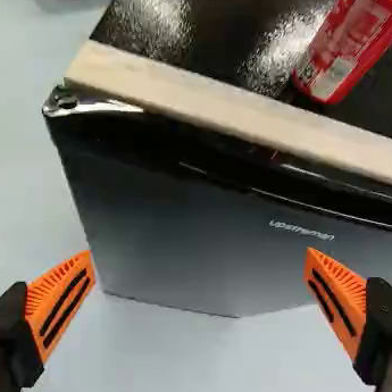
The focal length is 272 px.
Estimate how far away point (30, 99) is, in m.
1.129
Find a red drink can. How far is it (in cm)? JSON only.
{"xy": [360, 38], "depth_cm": 21.5}
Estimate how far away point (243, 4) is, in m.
0.316
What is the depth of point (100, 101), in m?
0.194
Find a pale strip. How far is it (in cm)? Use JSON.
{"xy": [280, 131], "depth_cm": 23.4}
